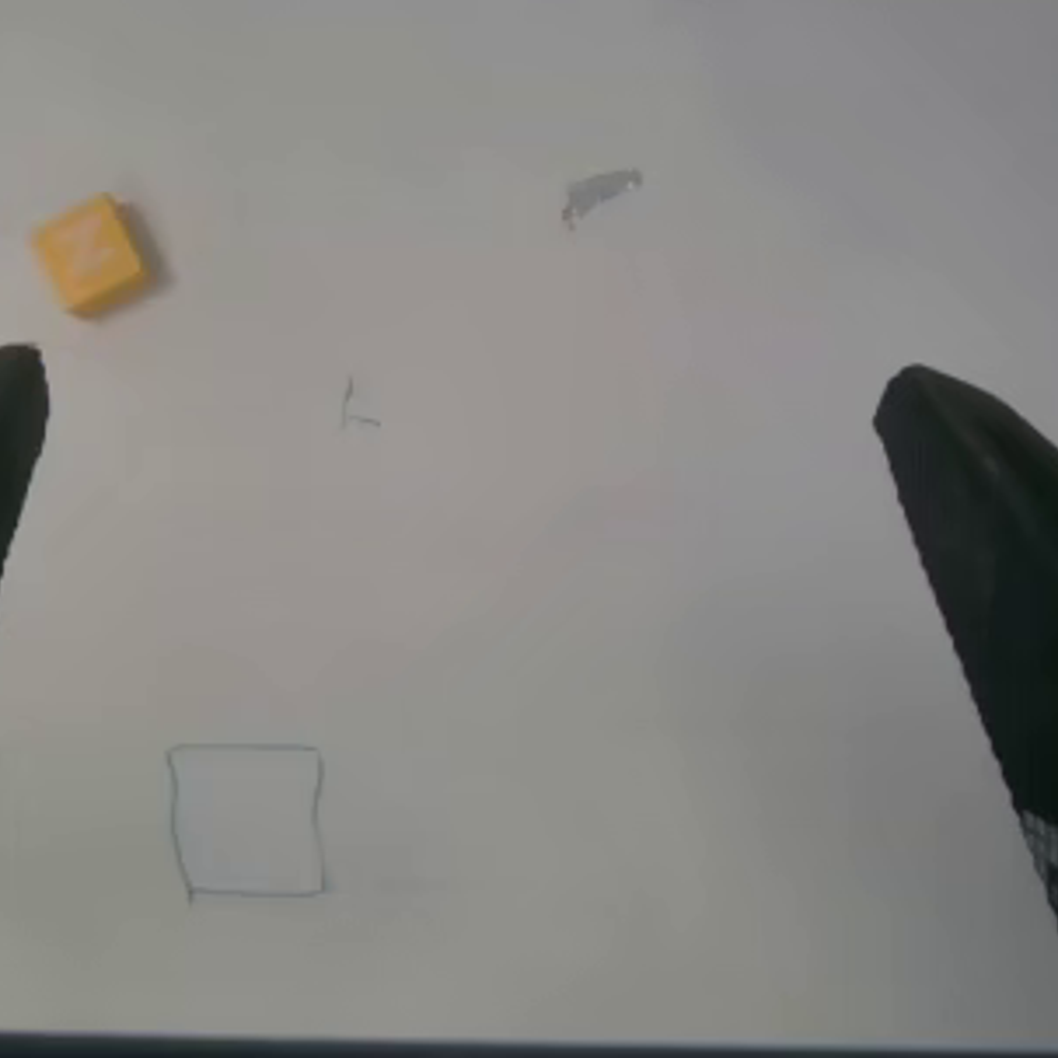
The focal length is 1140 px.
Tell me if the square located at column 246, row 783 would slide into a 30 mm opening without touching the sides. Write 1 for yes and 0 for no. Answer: 0
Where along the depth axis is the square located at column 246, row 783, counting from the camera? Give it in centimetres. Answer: I'd estimate 36.7 cm.
